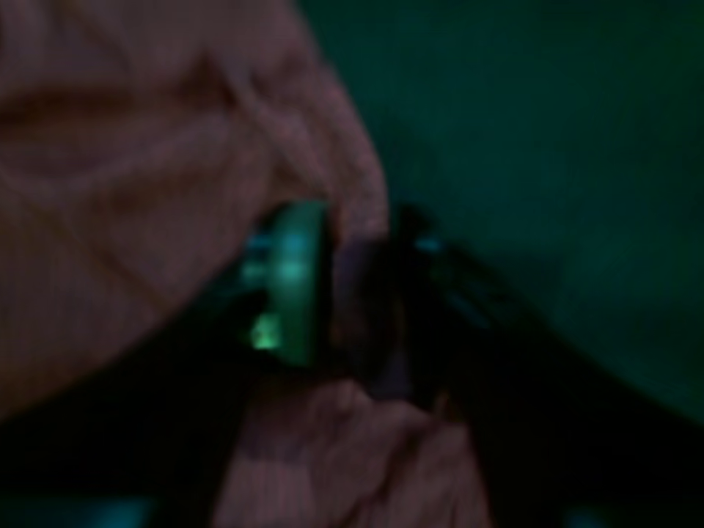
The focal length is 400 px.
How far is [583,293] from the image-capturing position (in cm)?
14.0

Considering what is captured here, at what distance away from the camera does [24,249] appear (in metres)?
0.120

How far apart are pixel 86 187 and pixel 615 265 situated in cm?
17.3

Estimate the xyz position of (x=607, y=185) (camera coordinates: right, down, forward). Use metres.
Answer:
(0.088, -0.027, 0.137)

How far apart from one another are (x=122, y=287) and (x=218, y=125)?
5.6cm

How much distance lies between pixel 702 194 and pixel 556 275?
5.7cm

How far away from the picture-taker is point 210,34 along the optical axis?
113mm

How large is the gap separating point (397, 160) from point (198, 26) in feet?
0.232

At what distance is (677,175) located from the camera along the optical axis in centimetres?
13.7

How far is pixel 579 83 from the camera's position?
5.26 inches

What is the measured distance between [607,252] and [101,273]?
0.543 feet

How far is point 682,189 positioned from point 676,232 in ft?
0.049

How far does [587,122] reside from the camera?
0.135m

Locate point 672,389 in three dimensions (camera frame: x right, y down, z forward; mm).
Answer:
(116, 46, 144)

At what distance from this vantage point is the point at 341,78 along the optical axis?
0.133 meters

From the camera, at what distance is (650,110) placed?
0.442ft

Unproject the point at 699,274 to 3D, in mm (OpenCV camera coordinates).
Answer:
(123, 4, 140)

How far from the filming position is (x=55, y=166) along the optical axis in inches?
4.67
